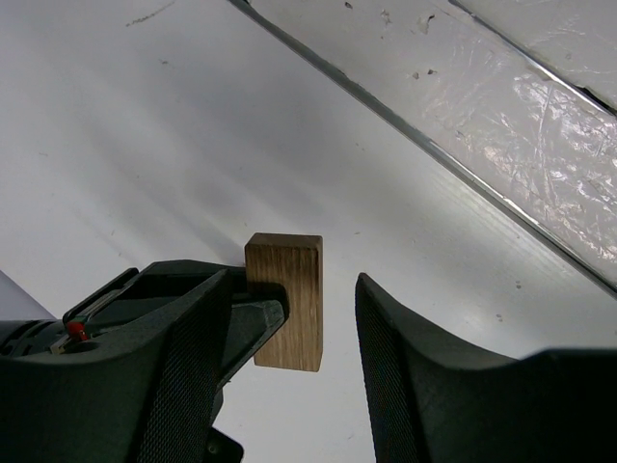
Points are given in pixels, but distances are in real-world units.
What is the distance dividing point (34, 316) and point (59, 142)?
16.17 inches

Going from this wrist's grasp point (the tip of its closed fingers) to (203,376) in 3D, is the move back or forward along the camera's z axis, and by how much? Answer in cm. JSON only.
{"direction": "back", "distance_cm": 3.7}

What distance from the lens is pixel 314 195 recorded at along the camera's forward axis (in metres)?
0.398

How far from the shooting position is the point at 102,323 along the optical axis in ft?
0.507

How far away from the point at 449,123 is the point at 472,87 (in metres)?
0.032

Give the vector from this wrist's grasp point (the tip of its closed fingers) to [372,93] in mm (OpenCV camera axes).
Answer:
(63, -140, 178)

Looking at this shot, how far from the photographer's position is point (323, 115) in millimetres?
357

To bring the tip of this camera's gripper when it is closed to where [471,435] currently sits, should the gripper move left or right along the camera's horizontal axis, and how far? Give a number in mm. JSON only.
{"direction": "right", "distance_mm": 29}

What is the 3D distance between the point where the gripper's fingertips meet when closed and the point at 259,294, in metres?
0.019

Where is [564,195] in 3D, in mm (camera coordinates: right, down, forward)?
(208, -31, 302)

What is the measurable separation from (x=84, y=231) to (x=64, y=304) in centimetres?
21.7

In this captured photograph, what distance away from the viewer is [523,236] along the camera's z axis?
0.333 m

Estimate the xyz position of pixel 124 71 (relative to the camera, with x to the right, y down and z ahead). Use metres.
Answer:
(-0.207, -0.184, 0.425)

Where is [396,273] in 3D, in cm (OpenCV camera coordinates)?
(9.5, 4.2, 39.9)

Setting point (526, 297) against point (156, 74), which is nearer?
point (526, 297)

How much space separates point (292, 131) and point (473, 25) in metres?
0.178

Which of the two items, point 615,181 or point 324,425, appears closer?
point 615,181

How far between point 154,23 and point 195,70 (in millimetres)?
62

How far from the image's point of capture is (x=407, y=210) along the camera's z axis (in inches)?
14.37

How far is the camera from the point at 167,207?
49.2 cm

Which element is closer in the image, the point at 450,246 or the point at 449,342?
the point at 449,342

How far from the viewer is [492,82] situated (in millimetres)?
288

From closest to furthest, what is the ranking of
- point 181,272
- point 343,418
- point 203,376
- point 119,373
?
point 119,373 < point 203,376 < point 181,272 < point 343,418

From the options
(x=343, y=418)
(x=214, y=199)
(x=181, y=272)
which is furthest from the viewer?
(x=343, y=418)

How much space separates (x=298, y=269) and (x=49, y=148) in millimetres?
543

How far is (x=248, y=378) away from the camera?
58.3 cm

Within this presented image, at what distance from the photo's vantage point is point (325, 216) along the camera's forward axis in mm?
404
